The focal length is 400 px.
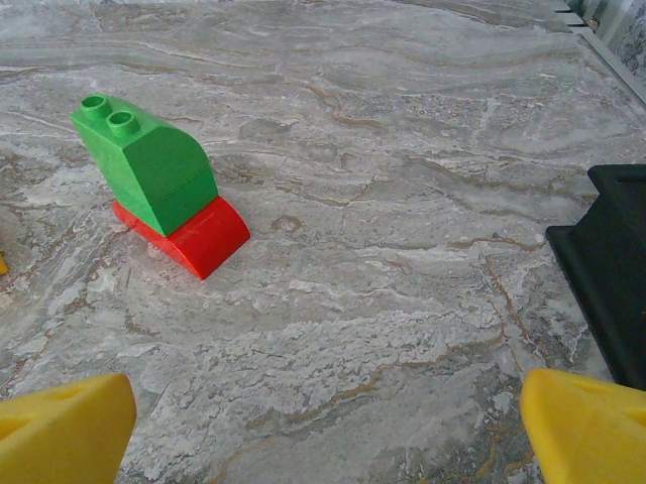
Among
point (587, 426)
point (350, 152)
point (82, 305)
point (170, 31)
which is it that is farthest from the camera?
point (170, 31)

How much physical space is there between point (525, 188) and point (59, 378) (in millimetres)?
234

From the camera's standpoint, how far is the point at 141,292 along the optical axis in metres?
0.173

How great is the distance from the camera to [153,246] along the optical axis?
18.8 centimetres

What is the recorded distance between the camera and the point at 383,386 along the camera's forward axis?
0.489ft

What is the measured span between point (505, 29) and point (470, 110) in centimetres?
12.6

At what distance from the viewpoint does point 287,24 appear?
12.80 inches

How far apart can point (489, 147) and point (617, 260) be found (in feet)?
0.342

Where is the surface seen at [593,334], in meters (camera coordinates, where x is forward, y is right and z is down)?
(0.160, 0.110, 0.038)

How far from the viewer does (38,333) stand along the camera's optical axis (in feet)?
0.529

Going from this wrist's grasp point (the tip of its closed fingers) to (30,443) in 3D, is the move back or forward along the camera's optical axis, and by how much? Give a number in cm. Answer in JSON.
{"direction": "back", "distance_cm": 3.0}

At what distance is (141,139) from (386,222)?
115 millimetres

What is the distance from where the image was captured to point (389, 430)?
14.0cm

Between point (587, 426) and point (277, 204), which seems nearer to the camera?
point (587, 426)

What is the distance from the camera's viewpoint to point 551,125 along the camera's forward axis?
0.806ft

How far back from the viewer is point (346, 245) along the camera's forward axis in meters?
0.189

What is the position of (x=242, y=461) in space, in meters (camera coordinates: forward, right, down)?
(0.134, -0.028, 0.075)

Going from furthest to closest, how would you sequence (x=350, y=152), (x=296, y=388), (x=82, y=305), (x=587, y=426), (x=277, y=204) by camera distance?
(x=350, y=152)
(x=277, y=204)
(x=82, y=305)
(x=296, y=388)
(x=587, y=426)

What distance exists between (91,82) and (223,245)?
18.8 cm

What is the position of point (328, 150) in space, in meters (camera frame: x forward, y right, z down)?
(0.230, 0.002, -0.053)

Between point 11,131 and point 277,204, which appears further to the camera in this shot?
point 11,131

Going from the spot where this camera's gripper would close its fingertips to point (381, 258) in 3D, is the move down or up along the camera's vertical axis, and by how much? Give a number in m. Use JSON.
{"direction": "up", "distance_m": 0.028}

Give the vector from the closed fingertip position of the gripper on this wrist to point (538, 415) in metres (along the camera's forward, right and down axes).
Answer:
(-0.006, 0.047, 0.004)

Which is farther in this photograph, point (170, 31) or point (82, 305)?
point (170, 31)

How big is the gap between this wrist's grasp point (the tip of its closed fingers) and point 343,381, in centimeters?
6.0

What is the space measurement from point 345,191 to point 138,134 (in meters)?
0.107

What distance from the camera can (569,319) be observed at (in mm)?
165
